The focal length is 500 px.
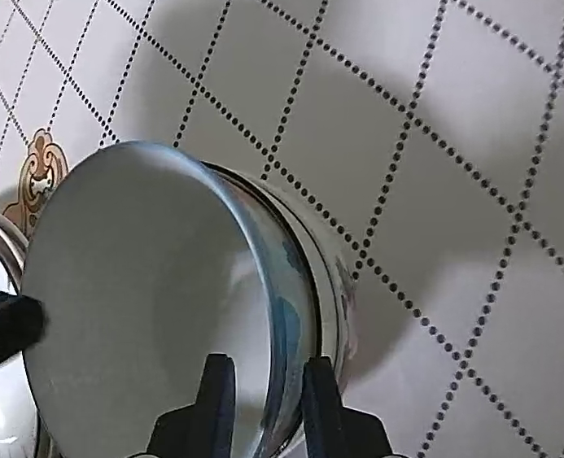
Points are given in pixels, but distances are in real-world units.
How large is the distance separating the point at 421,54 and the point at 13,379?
297 millimetres

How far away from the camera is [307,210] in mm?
222

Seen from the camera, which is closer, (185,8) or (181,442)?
(181,442)

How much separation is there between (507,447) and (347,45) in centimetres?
18.8

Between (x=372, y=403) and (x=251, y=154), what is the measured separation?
0.412 feet

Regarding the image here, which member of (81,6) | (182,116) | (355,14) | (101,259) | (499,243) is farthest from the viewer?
(81,6)

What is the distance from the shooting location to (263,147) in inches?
9.21

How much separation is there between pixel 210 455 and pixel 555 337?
0.152m

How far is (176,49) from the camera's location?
0.263 metres

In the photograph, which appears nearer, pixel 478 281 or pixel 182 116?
pixel 478 281

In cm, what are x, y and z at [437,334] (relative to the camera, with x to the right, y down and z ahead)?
(6.3, 4.2, 19.3)

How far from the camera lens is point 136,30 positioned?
279mm

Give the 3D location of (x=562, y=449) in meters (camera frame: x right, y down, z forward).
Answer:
(0.114, 0.087, 0.166)

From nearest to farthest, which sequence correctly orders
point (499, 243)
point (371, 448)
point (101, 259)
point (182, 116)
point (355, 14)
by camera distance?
point (371, 448) → point (101, 259) → point (499, 243) → point (355, 14) → point (182, 116)

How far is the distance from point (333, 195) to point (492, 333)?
0.089 meters

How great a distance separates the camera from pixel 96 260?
0.530ft

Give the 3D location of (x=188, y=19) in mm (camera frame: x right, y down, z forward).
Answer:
(-51, -118, 262)

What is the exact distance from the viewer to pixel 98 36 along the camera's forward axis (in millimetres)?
293

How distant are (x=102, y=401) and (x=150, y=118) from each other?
16.1 centimetres

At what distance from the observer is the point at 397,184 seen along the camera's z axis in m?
0.206

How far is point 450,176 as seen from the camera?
196mm

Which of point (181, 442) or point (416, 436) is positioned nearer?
point (181, 442)

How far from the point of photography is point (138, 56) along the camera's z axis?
27.5 cm
